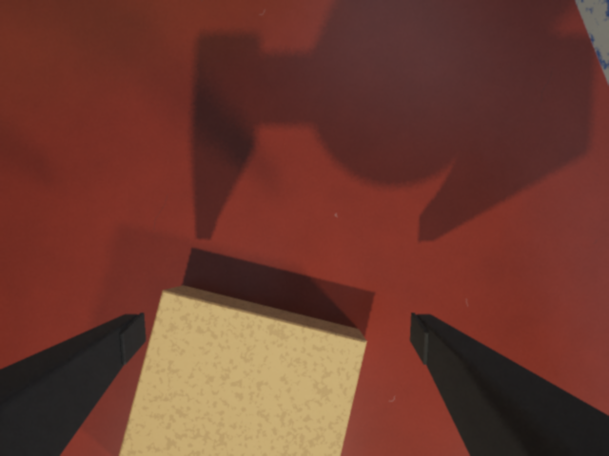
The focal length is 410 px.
The box at pixel (242,381) appears at a camera distance of 18 centimeters.
The point at (402,8) is at a depth of 23 centimeters.
The point at (98,215) and the point at (534,351) sit about 24 centimeters from each other.
The point at (534,351) is at a depth of 21 centimeters.
From the lens, the point at (577,216) is about 22 centimeters away.
